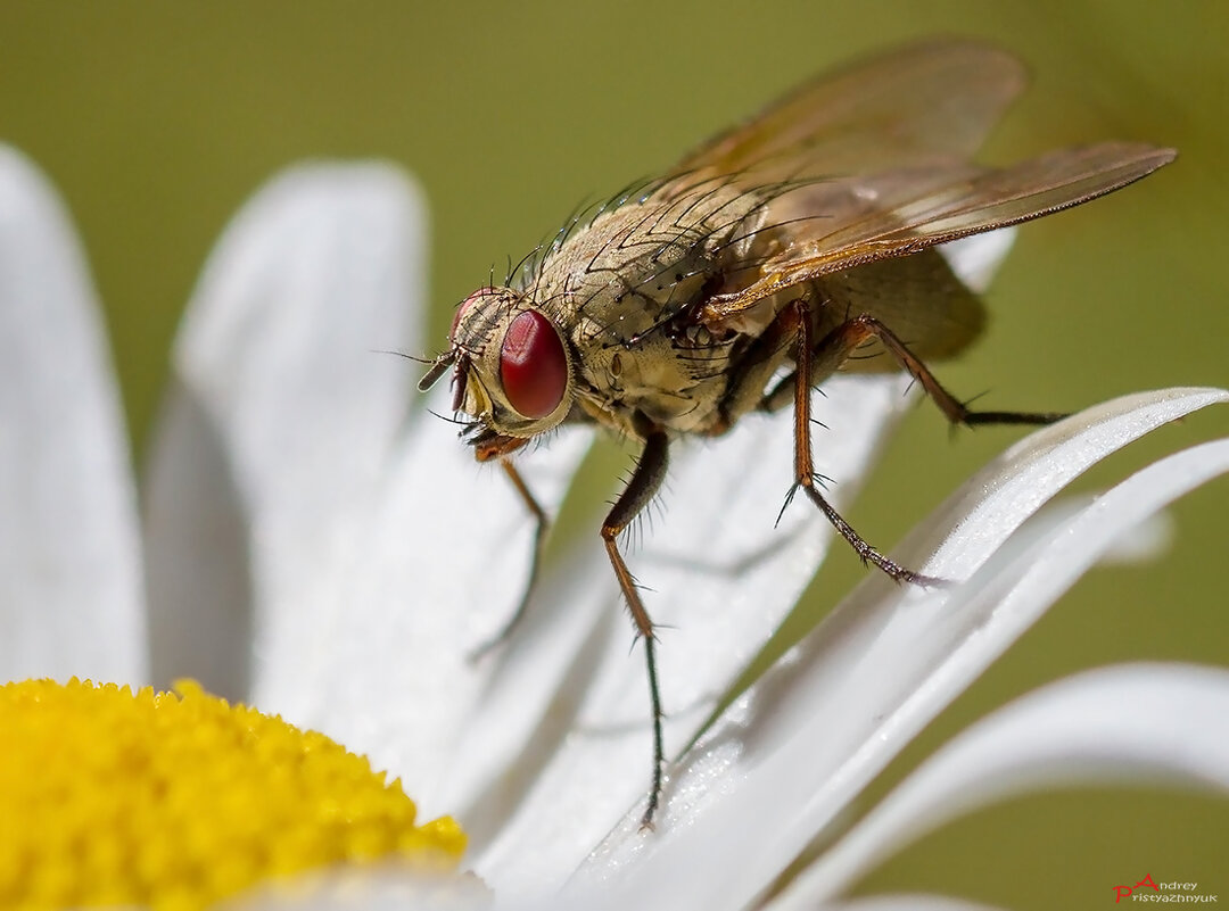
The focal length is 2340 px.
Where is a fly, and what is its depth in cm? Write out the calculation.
Position in the image: (764, 280)
Edge pixels: (480, 458), (1145, 145)
Size in pixels = sqrt((1145 - 480)**2 + (458 - 145)**2) = 735 px
Actual size ~ 1.0 cm
Depth = focal length * actual size / size in pixels = 2340 * 1.0 / 735 = 3.2 cm
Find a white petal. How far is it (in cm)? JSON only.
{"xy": [279, 419], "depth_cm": 3.8}
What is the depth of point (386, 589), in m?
0.036
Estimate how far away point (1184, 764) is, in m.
0.022
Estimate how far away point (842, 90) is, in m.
0.037
